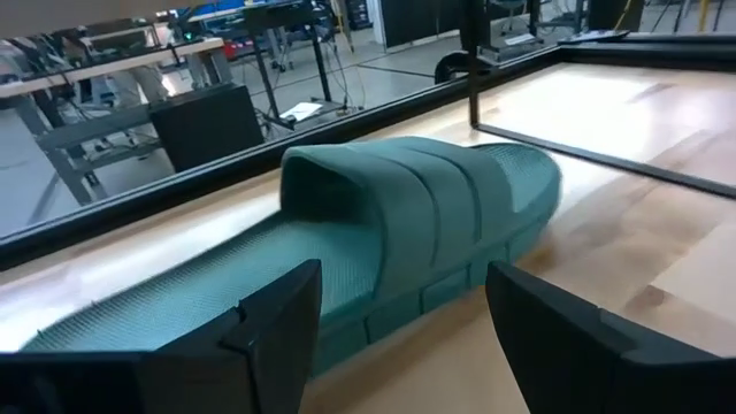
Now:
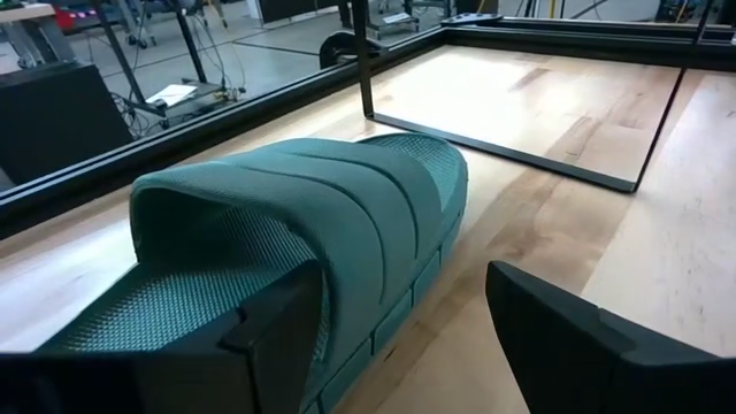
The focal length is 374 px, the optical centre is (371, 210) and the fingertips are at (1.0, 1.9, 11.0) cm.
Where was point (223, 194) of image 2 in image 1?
[335, 165]
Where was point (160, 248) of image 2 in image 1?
[296, 200]
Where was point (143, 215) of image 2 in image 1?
[288, 175]
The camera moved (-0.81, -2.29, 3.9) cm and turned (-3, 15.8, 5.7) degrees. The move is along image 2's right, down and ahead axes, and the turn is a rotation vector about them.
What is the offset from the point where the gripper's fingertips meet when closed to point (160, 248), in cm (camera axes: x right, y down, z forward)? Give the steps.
In image 1: (296, 200)
Lens distortion: small
Corrected for the turn = (296, 200) rotated by (3, -15.8, -5.7) degrees = (177, 192)
Shift in y = 192 - 248 = -56 px
Pixels from centre = 192 - 210 = -18 px
Depth = (focal length * move down - pixels from centre * move ahead) / shift = (374 * (-2.29) - (-18) * 3.9) / (-56) = (-856.46 - (-70.2)) / (-56) = -786.26 / (-56) = 14.0 cm
Right of the camera = (x - centre x) * depth / focal length = (160 - 371) * 14.0 / 374 = -7.9 cm
Down from the camera = (y - centre y) * depth / focal length = (248 - 210) * 14.0 / 374 = 1.4 cm
Offset = (right, down, depth) - fingertips = (-7.9, 1.4, 14.0) - (1.0, 1.9, 11.0) = (-8.9, -0.5, 3.0) cm
Would closing now pinch that exact spot? no
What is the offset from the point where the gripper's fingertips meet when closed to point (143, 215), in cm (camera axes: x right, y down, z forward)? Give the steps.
In image 1: (288, 175)
Lens distortion: small
Corrected for the turn = (288, 175) rotated by (3, -15.8, -5.7) degrees = (164, 165)
Shift in y = 165 - 215 = -50 px
Pixels from centre = 165 - 210 = -45 px
Depth = (focal length * move down - pixels from centre * move ahead) / shift = (374 * (-2.29) - (-45) * 3.9) / (-50) = (-856.46 - (-175.5)) / (-50) = -680.96 / (-50) = 13.6 cm
Right of the camera = (x - centre x) * depth / focal length = (143 - 371) * 13.6 / 374 = -8.3 cm
Down from the camera = (y - centre y) * depth / focal length = (215 - 210) * 13.6 / 374 = 0.2 cm
Offset = (right, down, depth) - fingertips = (-8.3, 0.2, 13.6) - (1.0, 1.9, 11.0) = (-9.3, -1.7, 2.6) cm
Would closing now pinch that exact spot? no
